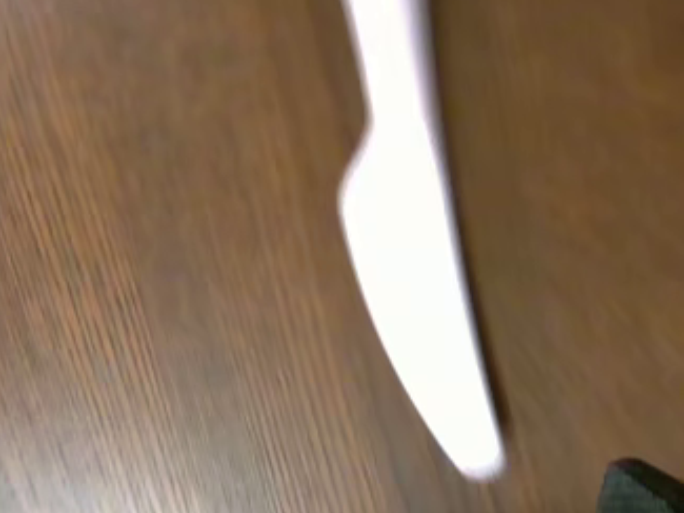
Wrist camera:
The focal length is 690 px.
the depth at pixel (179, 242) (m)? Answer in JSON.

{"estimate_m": 0.159}

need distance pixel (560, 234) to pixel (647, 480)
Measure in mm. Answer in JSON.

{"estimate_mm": 72}

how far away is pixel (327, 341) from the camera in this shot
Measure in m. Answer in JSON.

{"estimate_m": 0.162}

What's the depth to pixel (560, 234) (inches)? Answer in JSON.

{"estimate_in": 6.0}

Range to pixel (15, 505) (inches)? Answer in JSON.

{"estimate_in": 7.1}

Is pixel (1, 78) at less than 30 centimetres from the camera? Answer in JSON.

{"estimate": true}

